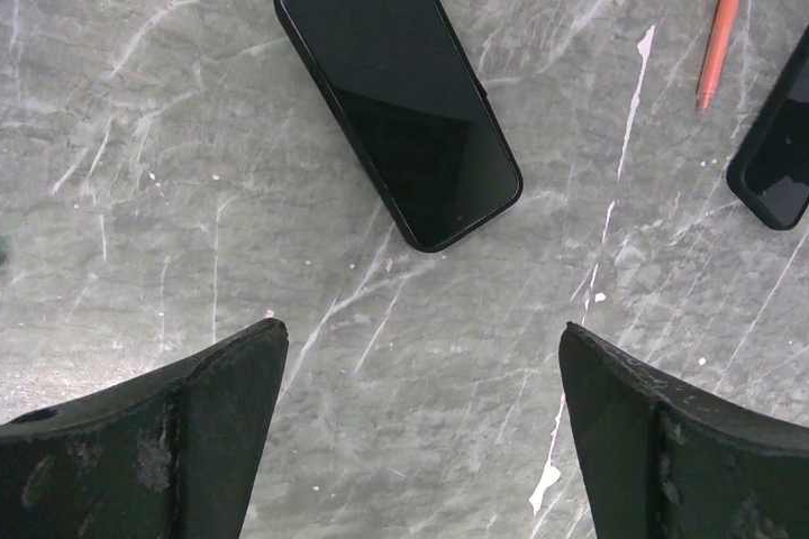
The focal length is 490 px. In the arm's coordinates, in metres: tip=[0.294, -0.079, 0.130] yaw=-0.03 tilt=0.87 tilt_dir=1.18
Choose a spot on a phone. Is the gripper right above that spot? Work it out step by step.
Phone: at (378, 47)
Where the gripper would land: (346, 285)
Offset right in the image ≈ 0.013 m
Offset up in the image ≈ 0.119 m
Image right, in the arm's axes = (cos(yaw), sin(yaw)) = (cos(-0.03), sin(-0.03)) = (1.000, -0.030)
Image up, in the arm's axes = (-sin(yaw), cos(yaw)) = (0.030, 1.000)
Move = offset right × image right + offset up × image up = 0.013 × (1.000, -0.030) + 0.119 × (0.030, 1.000) = (0.017, 0.119) m
Target = tip + move = (0.294, -0.079) + (0.017, 0.119) = (0.311, 0.040) m
Distance to move = √(0.017² + 0.119²) = 0.120 m
Lined up (within 0.02 m)? 0.120 ≥ 0.02, so no
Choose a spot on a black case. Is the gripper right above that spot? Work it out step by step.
Black case: at (289, 25)
Where the gripper would land: (346, 285)
Offset right in the image ≈ -0.029 m
Offset up in the image ≈ 0.124 m
Image right, in the arm's axes = (cos(yaw), sin(yaw)) = (cos(-0.03), sin(-0.03)) = (1.000, -0.030)
Image up, in the arm's axes = (-sin(yaw), cos(yaw)) = (0.030, 1.000)
Move = offset right × image right + offset up × image up = -0.029 × (1.000, -0.030) + 0.124 × (0.030, 1.000) = (-0.025, 0.125) m
Target = tip + move = (0.294, -0.079) + (-0.025, 0.125) = (0.269, 0.046) m
Distance to move = √((-0.025)² + 0.125²) = 0.127 m
Lined up (within 0.02 m)? 0.127 ≥ 0.02, so no
